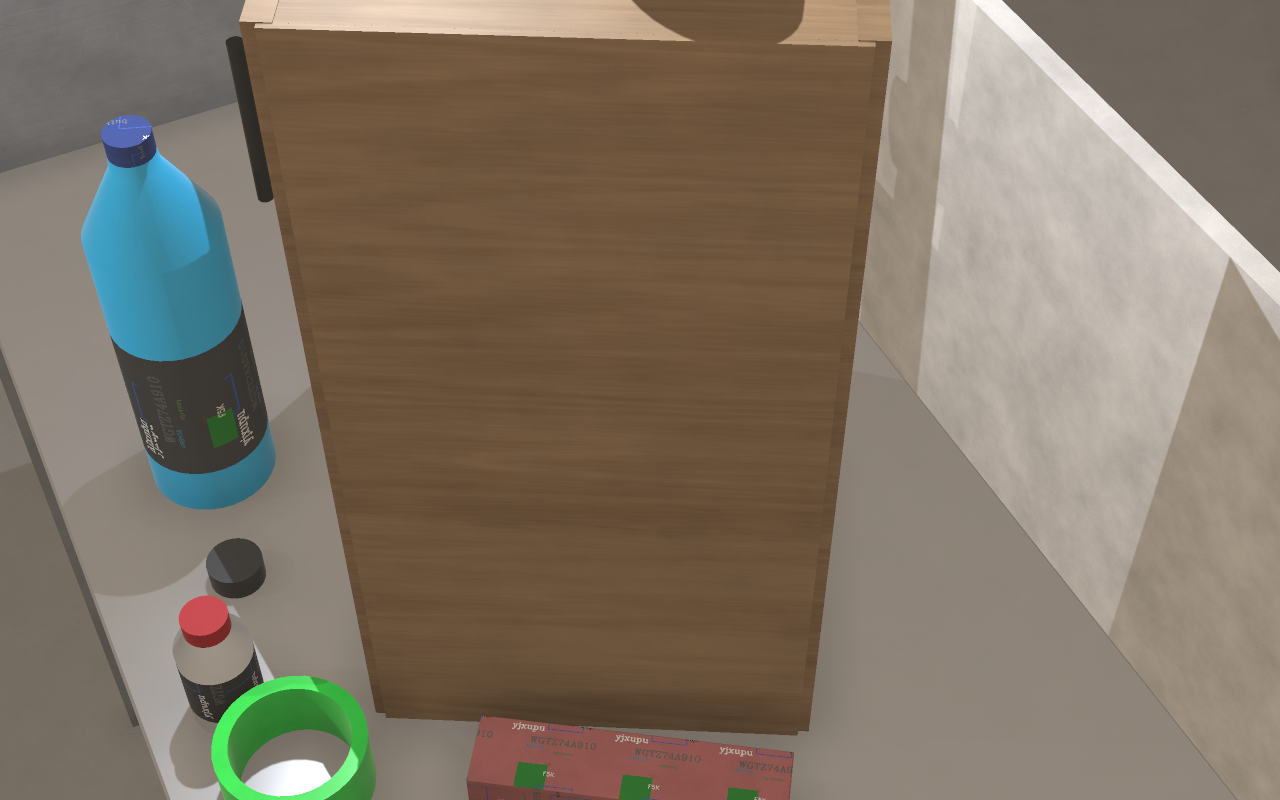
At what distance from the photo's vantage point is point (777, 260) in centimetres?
90.1

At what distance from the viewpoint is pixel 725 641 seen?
1.141 meters

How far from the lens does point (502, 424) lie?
1001 millimetres

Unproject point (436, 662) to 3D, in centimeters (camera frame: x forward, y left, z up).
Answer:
(117.5, 12.6, -16.3)

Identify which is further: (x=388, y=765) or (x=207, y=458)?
(x=207, y=458)

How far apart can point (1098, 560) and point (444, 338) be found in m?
0.786

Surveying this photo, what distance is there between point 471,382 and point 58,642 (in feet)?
4.744

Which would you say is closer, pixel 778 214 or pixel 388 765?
pixel 778 214

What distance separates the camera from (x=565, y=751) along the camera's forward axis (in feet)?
3.826

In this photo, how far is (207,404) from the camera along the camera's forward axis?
1262mm

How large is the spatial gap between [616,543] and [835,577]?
0.895 feet

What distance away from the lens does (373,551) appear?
1092mm

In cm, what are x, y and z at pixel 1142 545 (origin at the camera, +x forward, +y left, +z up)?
(148.5, -39.4, -11.4)

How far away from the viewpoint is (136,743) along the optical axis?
2164 mm

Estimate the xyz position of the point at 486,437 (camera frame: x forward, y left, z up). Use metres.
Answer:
(1.010, 0.082, -0.020)

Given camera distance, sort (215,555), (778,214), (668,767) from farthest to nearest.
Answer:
(215,555)
(668,767)
(778,214)

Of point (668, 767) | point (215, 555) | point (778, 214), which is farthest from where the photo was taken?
point (215, 555)

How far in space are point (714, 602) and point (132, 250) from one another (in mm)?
416

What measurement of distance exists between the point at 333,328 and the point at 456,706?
1.149 feet

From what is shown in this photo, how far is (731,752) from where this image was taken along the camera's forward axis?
116.5cm

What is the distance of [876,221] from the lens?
172.1 centimetres

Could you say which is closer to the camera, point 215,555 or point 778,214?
point 778,214

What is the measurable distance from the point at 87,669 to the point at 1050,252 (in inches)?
51.56
